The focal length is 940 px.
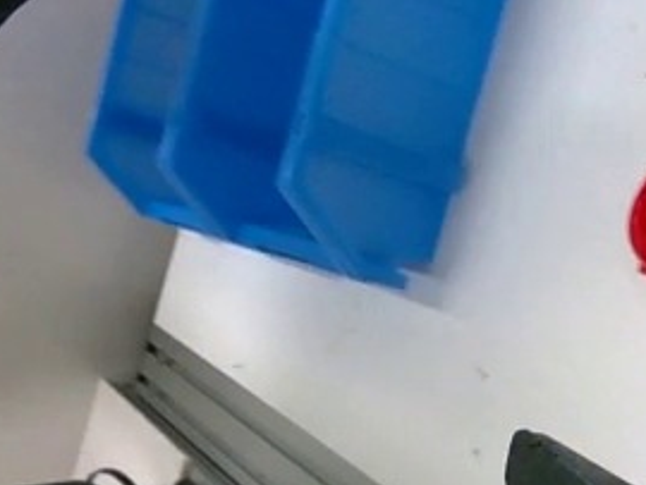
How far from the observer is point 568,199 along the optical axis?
1.515ft

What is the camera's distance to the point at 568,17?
49.1 cm

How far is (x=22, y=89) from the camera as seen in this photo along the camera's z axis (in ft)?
2.541

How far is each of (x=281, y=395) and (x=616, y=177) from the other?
10.94 inches

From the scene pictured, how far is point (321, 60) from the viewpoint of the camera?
1.513 ft

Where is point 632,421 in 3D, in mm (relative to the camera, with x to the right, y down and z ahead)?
(132, 77, 402)

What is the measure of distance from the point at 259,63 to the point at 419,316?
0.629 ft

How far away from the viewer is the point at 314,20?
61.3 cm

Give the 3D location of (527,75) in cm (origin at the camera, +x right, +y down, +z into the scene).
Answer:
(10.6, -8.6, 50.4)

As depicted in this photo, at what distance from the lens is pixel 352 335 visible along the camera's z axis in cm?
57.6

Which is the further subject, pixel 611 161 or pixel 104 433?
pixel 104 433

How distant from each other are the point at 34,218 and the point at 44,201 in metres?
0.017

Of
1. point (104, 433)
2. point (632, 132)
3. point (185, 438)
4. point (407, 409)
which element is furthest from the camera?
point (104, 433)

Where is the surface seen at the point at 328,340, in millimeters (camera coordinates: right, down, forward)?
(3, 63, 597)

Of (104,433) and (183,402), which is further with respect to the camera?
(104,433)

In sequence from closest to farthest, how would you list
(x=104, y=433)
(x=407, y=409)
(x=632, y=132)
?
(x=632, y=132)
(x=407, y=409)
(x=104, y=433)

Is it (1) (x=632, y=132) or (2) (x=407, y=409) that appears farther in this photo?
(2) (x=407, y=409)

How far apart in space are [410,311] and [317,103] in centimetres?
14.1

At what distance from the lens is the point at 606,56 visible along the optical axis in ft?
1.521

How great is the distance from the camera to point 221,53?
0.584 meters

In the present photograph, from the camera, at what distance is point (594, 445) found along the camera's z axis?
1.364ft

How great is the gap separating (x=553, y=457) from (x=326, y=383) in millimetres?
465

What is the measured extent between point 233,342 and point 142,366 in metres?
0.183
